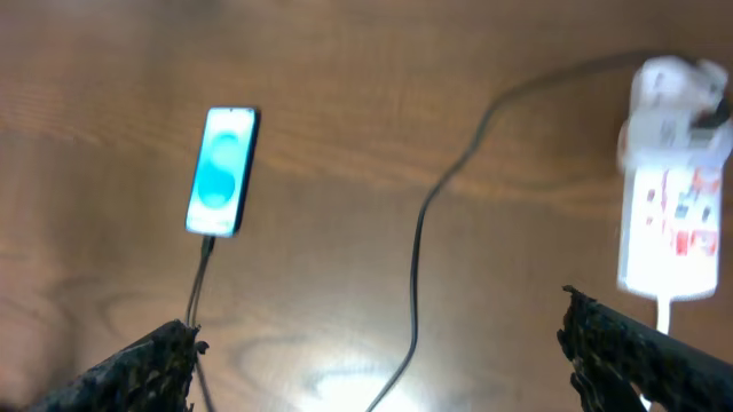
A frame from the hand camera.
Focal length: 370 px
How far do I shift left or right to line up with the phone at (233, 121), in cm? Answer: For the phone at (233, 121): 16.5cm left.
